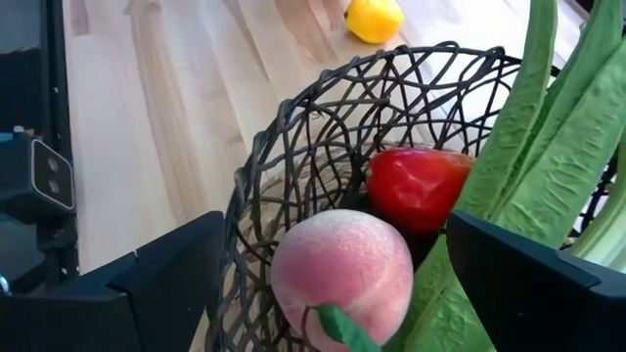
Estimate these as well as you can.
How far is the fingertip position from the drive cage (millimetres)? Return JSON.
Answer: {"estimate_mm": null}
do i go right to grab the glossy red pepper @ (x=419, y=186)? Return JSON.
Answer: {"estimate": true}
